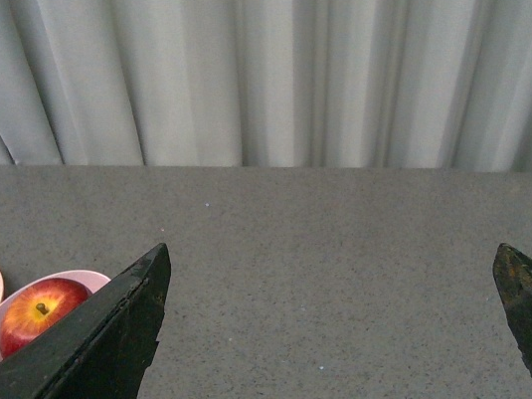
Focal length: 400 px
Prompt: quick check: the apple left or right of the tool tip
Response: left

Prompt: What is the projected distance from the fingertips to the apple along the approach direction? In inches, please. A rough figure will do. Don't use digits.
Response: seven inches

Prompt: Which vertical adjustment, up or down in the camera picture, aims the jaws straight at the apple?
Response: down

